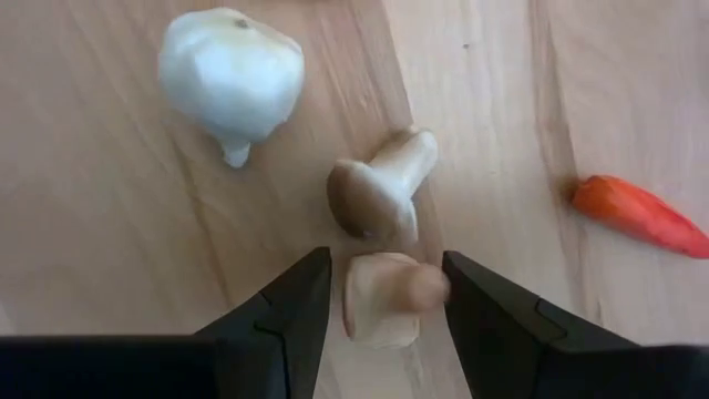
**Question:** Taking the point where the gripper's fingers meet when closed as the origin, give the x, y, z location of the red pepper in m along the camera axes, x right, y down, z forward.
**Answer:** (0.073, -0.015, -0.005)

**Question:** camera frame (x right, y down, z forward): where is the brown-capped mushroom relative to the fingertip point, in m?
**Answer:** (-0.005, -0.021, -0.014)

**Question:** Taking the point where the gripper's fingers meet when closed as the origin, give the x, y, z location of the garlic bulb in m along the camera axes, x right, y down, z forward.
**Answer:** (-0.038, -0.048, -0.031)

